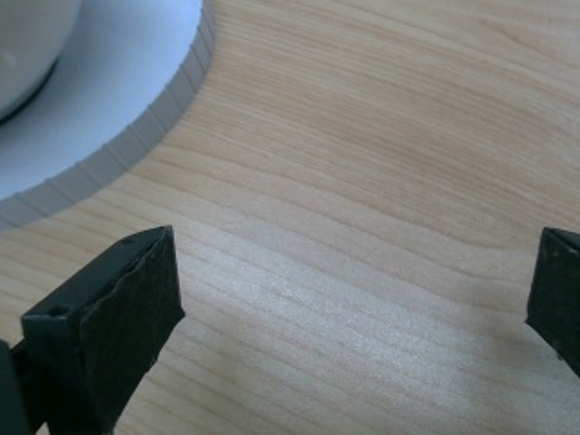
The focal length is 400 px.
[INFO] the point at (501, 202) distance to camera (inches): 4.8
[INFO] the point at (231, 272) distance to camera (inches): 4.9
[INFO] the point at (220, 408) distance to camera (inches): 4.2
